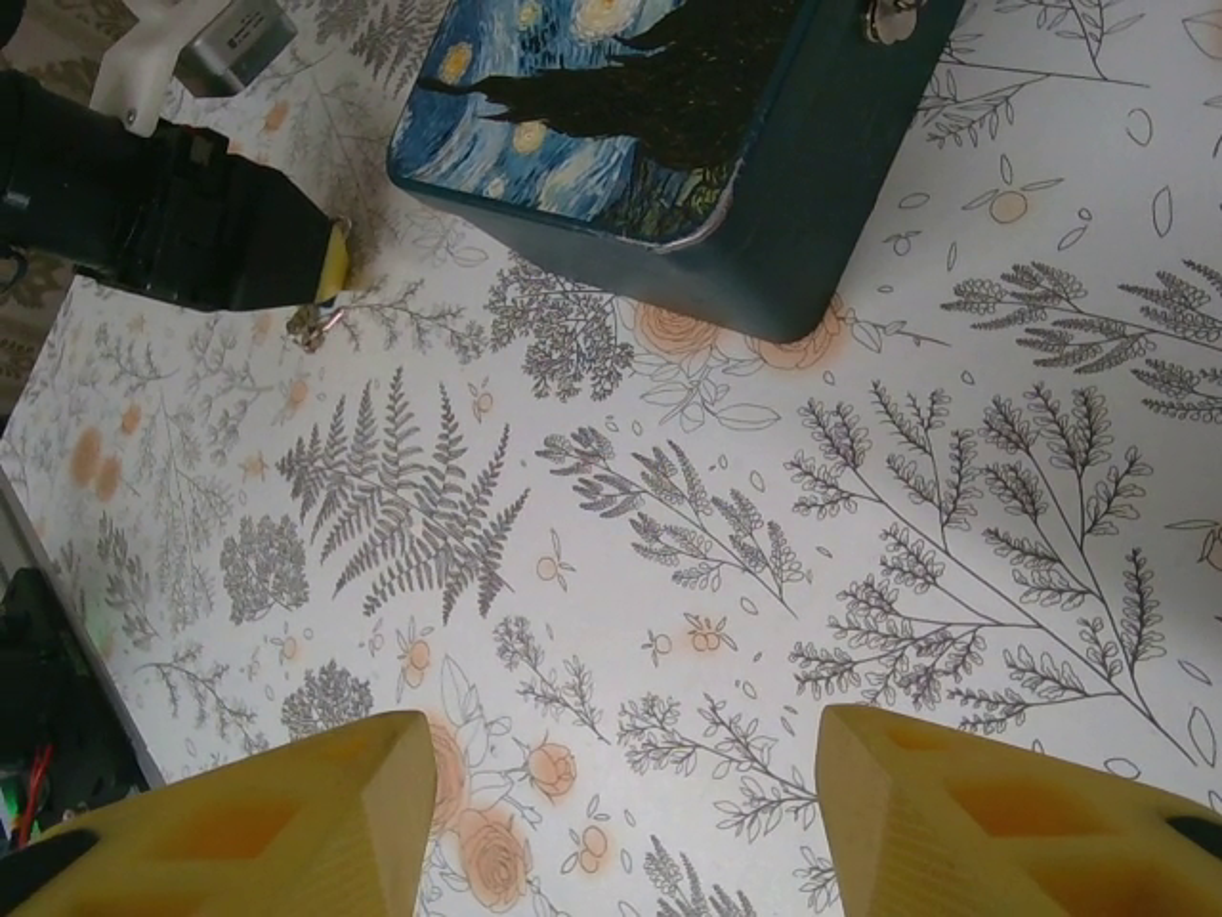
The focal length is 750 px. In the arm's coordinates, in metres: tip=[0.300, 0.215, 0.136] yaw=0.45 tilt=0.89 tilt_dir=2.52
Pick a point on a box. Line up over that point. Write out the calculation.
Box: at (764, 191)
Spot straight below the gripper: (863, 711)
Offset right in the image: about 0.006 m (as if seen from straight overhead; perspective puts the point's pixel left of the landing spot)
Offset up in the image: about 0.115 m
Image right, in the arm's axes = (cos(yaw), sin(yaw)) = (cos(0.45), sin(0.45)) = (0.900, 0.435)
Image up, in the arm's axes = (-sin(yaw), cos(yaw)) = (-0.435, 0.900)
Move = offset right * image right + offset up * image up = 0.006 * (0.900, 0.435) + 0.115 * (-0.435, 0.900) = (-0.045, 0.106) m
New position = tip + move = (0.300, 0.215) + (-0.045, 0.106) = (0.255, 0.321) m
Distance to move = sqrt((-0.045)^2 + 0.106^2) = 0.115 m
Lined up to begin with (within 0.02 m)? 0.115 >= 0.02, so no
